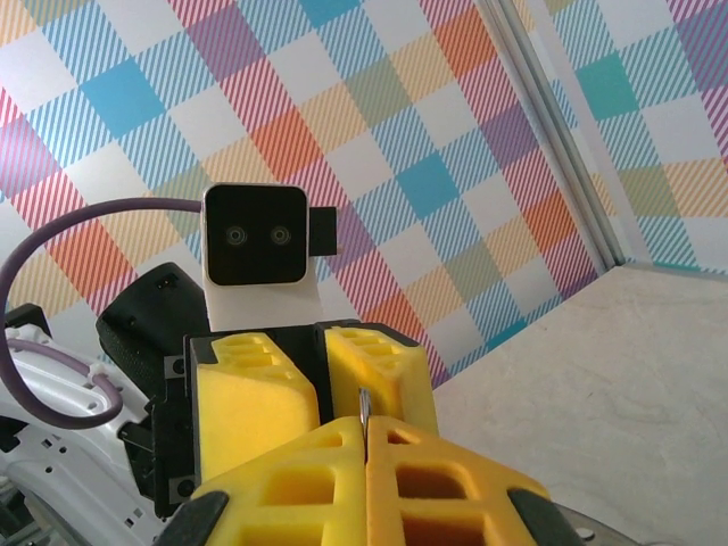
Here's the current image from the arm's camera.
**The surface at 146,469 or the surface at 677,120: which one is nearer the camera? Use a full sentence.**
Looking at the surface at 146,469 and the surface at 677,120, what sits nearer the lens is the surface at 146,469.

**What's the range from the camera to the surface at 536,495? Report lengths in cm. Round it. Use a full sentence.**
The picture puts the surface at 536,495 at a depth of 6 centimetres.

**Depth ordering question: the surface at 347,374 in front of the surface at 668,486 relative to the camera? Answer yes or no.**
Yes

